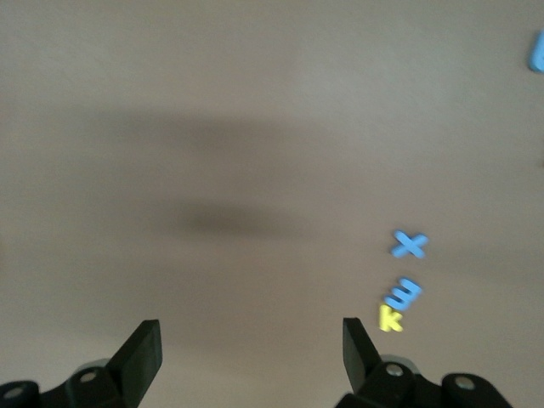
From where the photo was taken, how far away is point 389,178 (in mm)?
335

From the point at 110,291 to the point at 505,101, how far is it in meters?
0.472

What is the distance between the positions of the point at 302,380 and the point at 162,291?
207 millimetres

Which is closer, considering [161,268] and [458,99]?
[458,99]

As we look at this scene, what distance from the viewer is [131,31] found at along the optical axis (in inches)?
12.38

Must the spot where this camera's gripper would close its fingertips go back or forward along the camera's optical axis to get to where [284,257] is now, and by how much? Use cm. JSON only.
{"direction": "forward", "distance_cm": 20.4}

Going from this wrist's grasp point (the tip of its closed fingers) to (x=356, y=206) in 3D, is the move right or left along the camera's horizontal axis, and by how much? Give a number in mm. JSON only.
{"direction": "right", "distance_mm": 98}

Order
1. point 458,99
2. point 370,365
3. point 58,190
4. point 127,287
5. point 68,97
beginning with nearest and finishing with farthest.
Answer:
1. point 370,365
2. point 458,99
3. point 68,97
4. point 58,190
5. point 127,287

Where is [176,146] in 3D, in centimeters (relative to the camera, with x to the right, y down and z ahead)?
(-10.1, -6.1, 34.2)

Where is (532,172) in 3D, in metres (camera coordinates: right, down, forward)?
(0.256, -0.032, 0.322)

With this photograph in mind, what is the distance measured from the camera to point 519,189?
327 millimetres

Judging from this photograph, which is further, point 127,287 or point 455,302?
point 127,287

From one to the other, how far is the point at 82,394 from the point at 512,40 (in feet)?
1.284

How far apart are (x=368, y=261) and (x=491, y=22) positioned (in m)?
0.252

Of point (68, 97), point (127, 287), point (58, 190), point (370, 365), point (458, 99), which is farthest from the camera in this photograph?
point (127, 287)

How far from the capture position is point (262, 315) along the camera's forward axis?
391 mm

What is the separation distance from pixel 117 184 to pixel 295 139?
19.9cm

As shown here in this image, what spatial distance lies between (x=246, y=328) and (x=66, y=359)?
0.825 ft

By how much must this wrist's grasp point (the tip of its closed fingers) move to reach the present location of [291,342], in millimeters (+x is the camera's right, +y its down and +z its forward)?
(33, 107, 234)

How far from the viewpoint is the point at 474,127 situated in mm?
315

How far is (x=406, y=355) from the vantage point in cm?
39.1

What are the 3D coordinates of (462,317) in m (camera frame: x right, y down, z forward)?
(0.215, 0.128, 0.371)

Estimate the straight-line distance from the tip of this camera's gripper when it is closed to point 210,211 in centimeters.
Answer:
21.1

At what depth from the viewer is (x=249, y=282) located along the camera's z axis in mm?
380

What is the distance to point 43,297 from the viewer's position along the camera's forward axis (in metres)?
0.408

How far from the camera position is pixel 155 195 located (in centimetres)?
35.9

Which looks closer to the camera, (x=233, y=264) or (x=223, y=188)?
(x=223, y=188)
